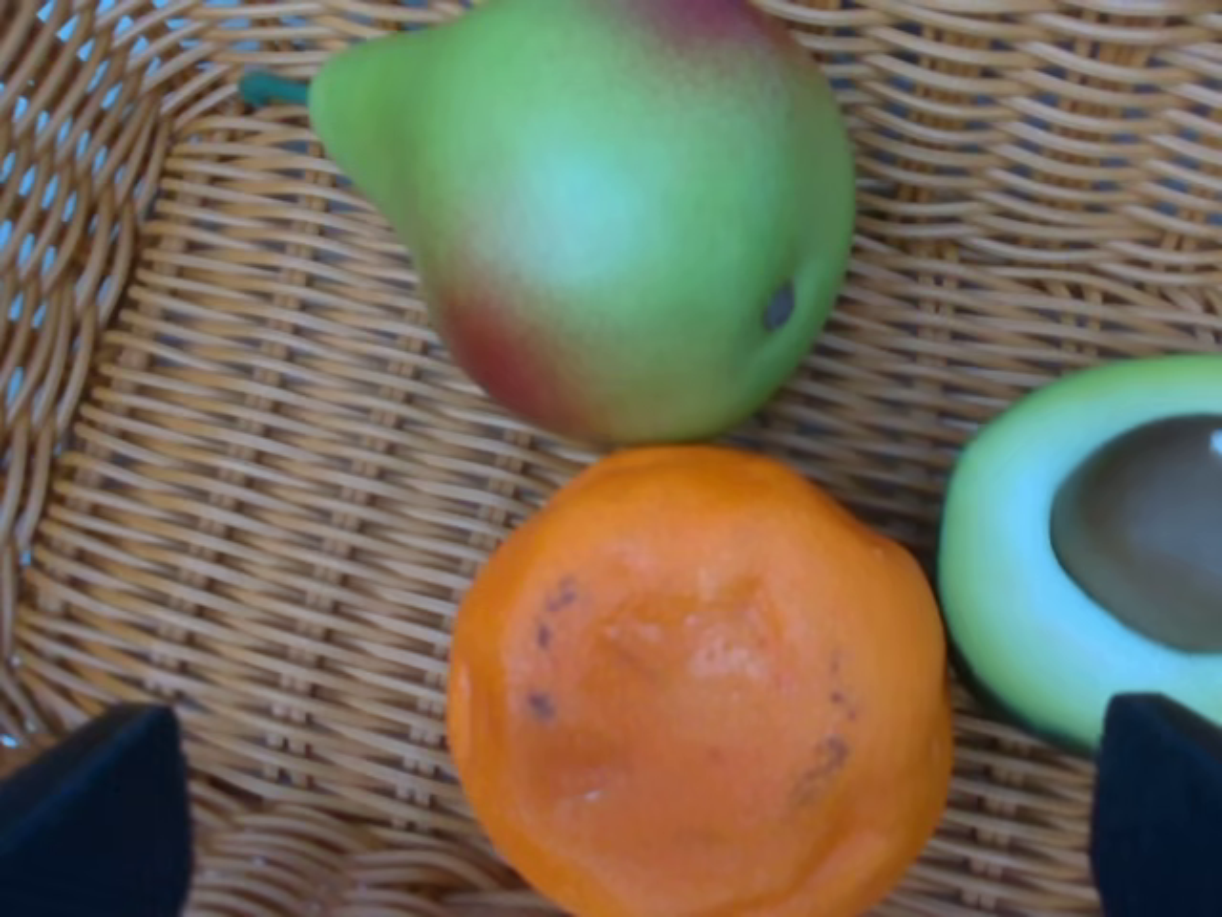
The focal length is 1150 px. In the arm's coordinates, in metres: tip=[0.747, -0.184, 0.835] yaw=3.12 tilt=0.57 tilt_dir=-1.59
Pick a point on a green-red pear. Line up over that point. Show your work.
Green-red pear: pixel (602, 213)
Spot straight below the gripper: (645, 746)
Error right in the picture ≈ -0.005 m
Error up in the picture ≈ 0.066 m
Picture right, in the arm's axes = (cos(yaw), sin(yaw)) = (cos(3.12), sin(3.12)) = (-1.000, 0.022)
Picture up, in the arm's axes = (-sin(yaw), cos(yaw)) = (-0.022, -1.000)
Move = error right · picture right + error up · picture up = -0.005 · (-1.000, 0.022) + 0.066 · (-0.022, -1.000) = (0.004, -0.066) m
New position = tip + move = (0.747, -0.184) + (0.004, -0.066) = (0.751, -0.250) m
Distance to move = √(0.004² + (-0.066)²) = 0.066 m
Lined up to begin with (within 0.02 m)? 0.066 ≥ 0.02, so no
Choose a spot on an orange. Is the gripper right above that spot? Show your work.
Orange: pixel (701, 677)
Spot straight below the gripper: (645, 746)
Error right in the picture ≈ 0.007 m
Error up in the picture ≈ 0.009 m
Picture right, in the arm's axes = (cos(yaw), sin(yaw)) = (cos(3.12), sin(3.12)) = (-1.000, 0.022)
Picture up, in the arm's axes = (-sin(yaw), cos(yaw)) = (-0.022, -1.000)
Move = error right · picture right + error up · picture up = 0.007 · (-1.000, 0.022) + 0.009 · (-0.022, -1.000) = (-0.007, -0.009) m
New position = tip + move = (0.747, -0.184) + (-0.007, -0.009) = (0.740, -0.193) m
Distance to move = √((-0.007)² + (-0.009)²) = 0.011 m
Lined up (within 0.02 m)? 0.011 < 0.02, so yes
